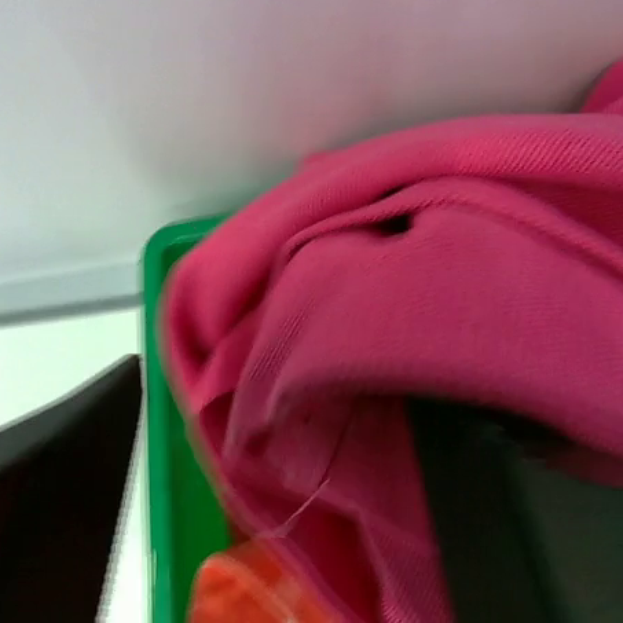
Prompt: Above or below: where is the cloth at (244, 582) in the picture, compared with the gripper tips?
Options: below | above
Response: below

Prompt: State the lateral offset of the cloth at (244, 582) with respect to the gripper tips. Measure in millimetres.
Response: Left: 13 mm

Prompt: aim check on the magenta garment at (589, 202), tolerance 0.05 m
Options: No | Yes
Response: No

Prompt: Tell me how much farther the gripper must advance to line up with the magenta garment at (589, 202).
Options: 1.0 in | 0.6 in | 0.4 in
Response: 1.0 in

